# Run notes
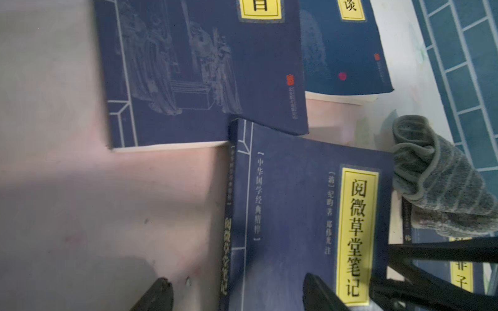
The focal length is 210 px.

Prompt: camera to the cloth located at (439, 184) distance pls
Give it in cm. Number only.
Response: 22.7

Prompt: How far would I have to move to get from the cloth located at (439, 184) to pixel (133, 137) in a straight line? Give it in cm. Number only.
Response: 28.7

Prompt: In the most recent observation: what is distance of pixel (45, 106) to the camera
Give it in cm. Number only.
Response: 8.3

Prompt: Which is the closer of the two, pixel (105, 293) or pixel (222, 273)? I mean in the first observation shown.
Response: pixel (105, 293)

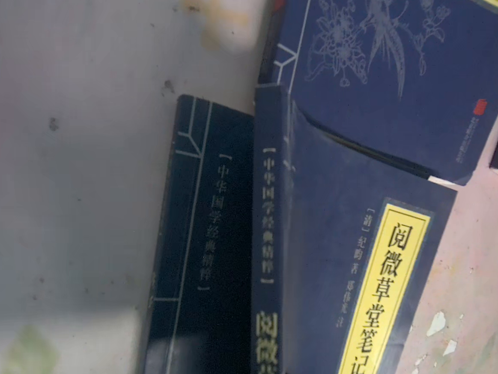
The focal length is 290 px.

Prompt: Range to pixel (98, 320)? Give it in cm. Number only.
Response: 10.7

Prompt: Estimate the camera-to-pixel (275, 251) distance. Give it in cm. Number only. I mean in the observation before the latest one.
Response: 11.8

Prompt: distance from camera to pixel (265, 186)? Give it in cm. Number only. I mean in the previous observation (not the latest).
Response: 11.9

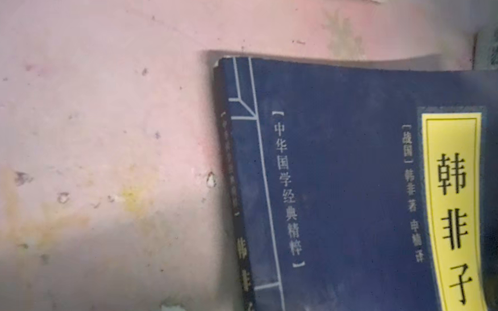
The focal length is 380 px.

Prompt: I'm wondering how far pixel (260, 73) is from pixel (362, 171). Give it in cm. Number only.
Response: 4.9

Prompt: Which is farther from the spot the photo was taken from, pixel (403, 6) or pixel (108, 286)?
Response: pixel (403, 6)

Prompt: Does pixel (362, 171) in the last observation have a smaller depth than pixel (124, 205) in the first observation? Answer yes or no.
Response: No.

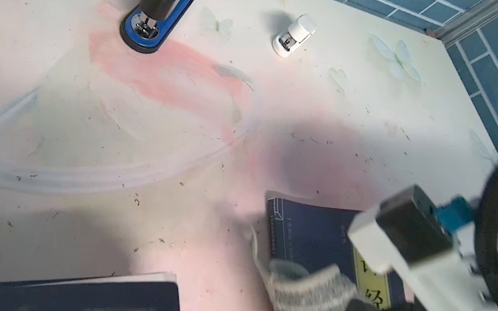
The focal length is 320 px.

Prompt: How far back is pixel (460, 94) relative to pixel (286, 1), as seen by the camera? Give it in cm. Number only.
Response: 22.5

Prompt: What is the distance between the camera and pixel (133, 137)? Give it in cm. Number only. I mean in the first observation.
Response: 9.3

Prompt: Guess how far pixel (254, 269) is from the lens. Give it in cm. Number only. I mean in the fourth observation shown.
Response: 28.5

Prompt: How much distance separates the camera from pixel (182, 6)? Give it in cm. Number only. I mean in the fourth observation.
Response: 32.5

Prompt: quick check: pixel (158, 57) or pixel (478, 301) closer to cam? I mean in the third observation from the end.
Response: pixel (158, 57)

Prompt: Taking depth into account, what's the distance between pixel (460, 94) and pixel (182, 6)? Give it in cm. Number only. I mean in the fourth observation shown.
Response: 58.2

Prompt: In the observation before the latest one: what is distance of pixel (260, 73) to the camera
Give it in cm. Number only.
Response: 12.6

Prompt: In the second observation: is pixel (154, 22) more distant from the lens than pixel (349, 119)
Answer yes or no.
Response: No.

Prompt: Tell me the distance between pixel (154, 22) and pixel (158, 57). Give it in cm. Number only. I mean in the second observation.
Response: 1.0

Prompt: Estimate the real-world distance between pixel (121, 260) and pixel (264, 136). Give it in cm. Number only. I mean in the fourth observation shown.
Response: 18.3

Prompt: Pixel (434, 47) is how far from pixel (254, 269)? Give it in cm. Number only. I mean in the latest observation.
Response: 61.9

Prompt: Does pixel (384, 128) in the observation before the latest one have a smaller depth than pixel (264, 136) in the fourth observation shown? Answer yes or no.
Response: Yes.

